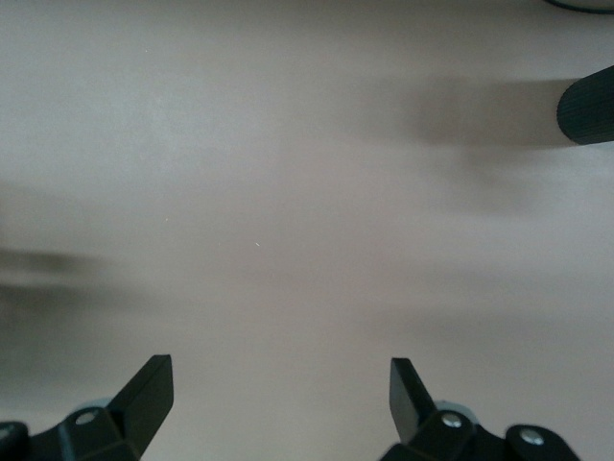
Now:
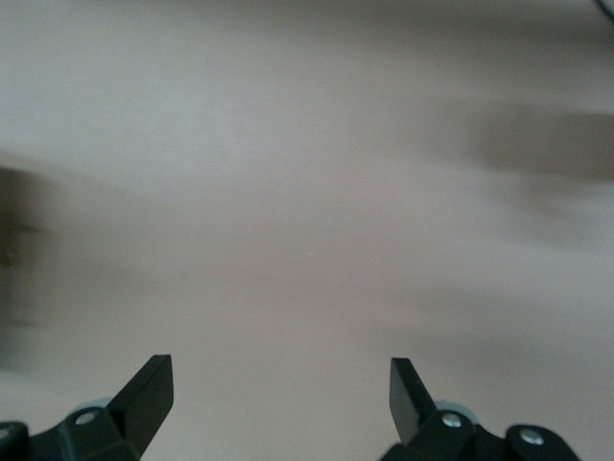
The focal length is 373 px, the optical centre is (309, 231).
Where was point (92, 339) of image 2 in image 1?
[48, 352]
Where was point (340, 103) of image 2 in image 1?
[272, 90]
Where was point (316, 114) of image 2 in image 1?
[249, 104]
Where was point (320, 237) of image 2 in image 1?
[267, 227]
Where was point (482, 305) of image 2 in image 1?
[432, 280]
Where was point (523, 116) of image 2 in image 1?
[454, 89]
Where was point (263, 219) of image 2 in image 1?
[207, 214]
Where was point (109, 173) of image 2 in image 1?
[46, 181]
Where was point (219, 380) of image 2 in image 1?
[181, 380]
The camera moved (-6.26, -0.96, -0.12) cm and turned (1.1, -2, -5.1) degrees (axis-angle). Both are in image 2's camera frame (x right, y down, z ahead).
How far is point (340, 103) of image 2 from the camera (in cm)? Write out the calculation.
Same point in image 1: (272, 90)
Lens distortion: small
With the camera's turn undone = (272, 90) rotated by (-1.1, 2, 5.1) degrees = (298, 96)
Shift in x = 298 - 340 = -42 px
Pixels from centre = 298 - 309 = -11 px
Depth = (focal length × move right - pixels from centre × move ahead) / shift = (373 × (-6.26) - (-11) × (-0.12)) / (-42) = (-2334.98 - 1.32) / (-42) = -2336.3 / (-42) = 55.6 cm
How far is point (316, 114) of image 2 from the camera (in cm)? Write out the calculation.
Same point in image 1: (249, 104)
Lens distortion: small
With the camera's turn undone = (249, 104) rotated by (-1.1, 2, 5.1) degrees = (274, 108)
Shift in x = 274 - 316 = -42 px
Pixels from centre = 274 - 309 = -35 px
Depth = (focal length × move right - pixels from centre × move ahead) / shift = (373 × (-6.26) - (-35) × (-0.12)) / (-42) = (-2334.98 - 4.2) / (-42) = -2339.18 / (-42) = 55.7 cm
